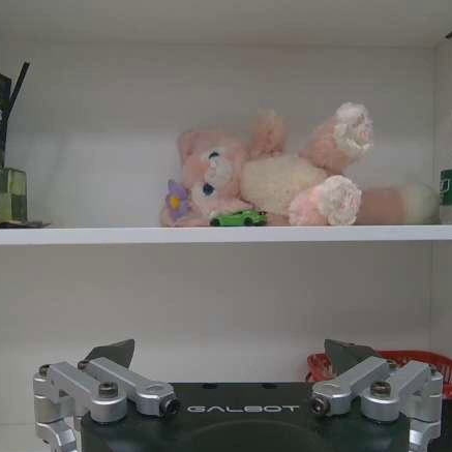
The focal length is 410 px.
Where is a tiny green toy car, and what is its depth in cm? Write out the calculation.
Pixel: (247, 217)
Edges: (213, 218), (266, 218)
Size in the image = 266 − 213 = 53 px
Real size ≈ 7.4 cm
Depth = focal length × real size / size in the image = 410 × 7.4 / 53 = 57.2 cm
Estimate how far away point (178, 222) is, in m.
0.670
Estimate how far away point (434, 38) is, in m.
0.697
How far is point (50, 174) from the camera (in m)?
0.702
